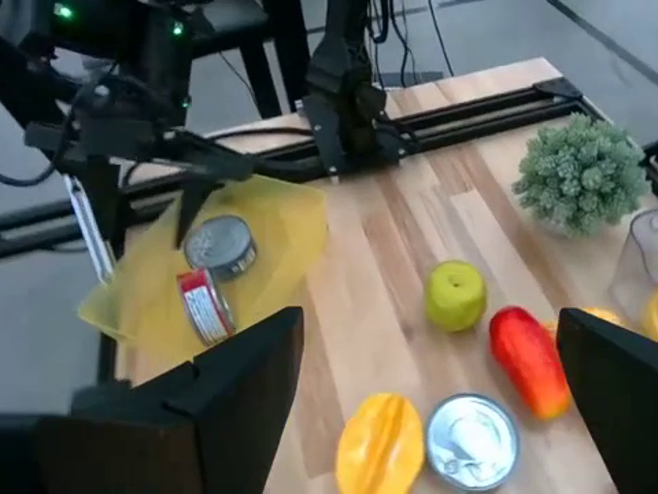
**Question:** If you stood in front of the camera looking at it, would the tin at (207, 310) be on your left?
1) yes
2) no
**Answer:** 2

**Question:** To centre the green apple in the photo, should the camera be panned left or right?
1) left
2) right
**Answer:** 2

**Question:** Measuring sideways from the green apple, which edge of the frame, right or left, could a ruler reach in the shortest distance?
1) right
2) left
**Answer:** 1

